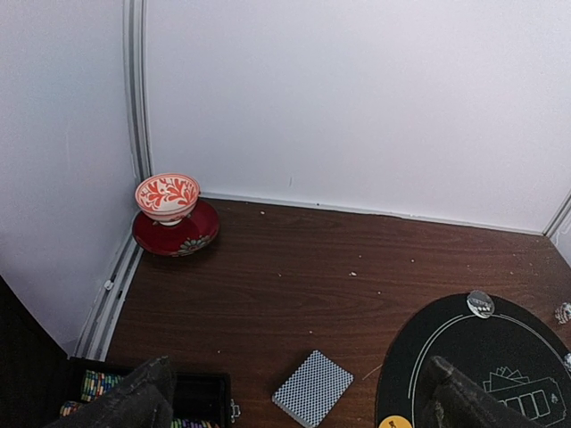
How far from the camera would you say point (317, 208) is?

Maybe 632 mm.

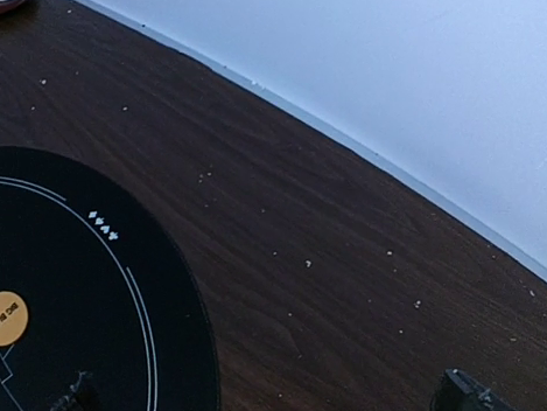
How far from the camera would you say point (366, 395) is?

Maybe 293 mm.

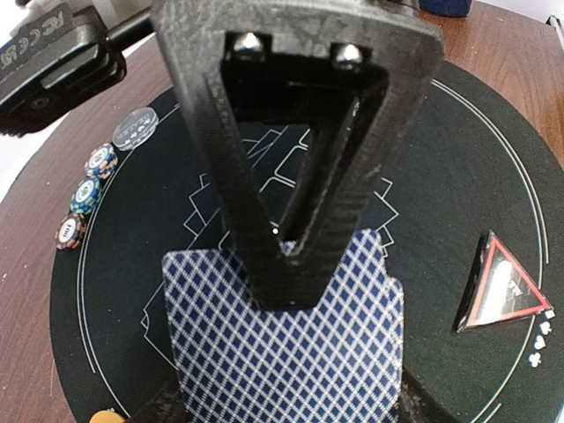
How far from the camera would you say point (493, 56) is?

Maybe 264 mm.

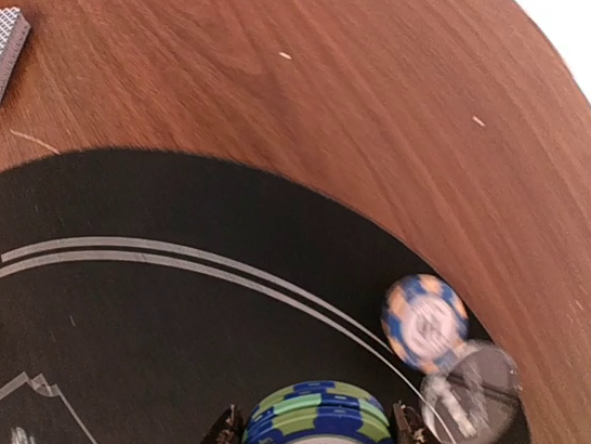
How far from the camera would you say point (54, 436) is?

Maybe 135 mm.

